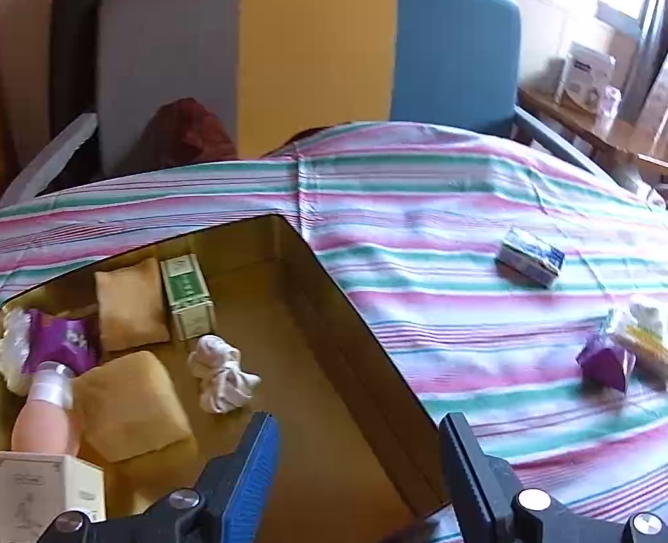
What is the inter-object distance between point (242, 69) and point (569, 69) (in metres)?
1.020

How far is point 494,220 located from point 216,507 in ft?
1.635

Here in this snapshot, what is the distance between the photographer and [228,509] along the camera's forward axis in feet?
0.220

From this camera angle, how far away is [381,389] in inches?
9.75

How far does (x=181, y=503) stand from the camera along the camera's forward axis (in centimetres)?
6.8

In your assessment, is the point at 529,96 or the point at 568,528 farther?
the point at 529,96

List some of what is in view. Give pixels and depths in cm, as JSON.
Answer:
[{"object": "striped bedspread", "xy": [497, 183], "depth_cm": 52.3}, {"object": "white rolled cloth", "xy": [222, 374], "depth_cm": 24.6}, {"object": "green carton", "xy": [187, 288], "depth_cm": 30.1}, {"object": "purple packet", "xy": [606, 361], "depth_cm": 28.8}, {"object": "open gold box", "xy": [359, 361], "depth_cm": 26.9}, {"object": "pink bottle", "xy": [38, 420], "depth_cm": 19.9}]

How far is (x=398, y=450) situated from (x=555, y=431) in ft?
0.424

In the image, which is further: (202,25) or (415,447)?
(202,25)

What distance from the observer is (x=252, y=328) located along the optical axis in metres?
0.320

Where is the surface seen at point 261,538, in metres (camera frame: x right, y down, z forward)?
(-0.045, 0.154, 0.195)

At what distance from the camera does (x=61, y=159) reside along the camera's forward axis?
0.698 meters

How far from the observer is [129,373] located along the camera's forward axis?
0.229m

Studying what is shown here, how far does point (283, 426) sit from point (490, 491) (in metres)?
0.206

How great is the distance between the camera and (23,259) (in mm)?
385

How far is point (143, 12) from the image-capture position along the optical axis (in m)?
0.773

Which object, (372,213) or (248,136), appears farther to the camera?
(248,136)

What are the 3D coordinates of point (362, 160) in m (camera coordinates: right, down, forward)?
(0.036, -0.149, 0.528)
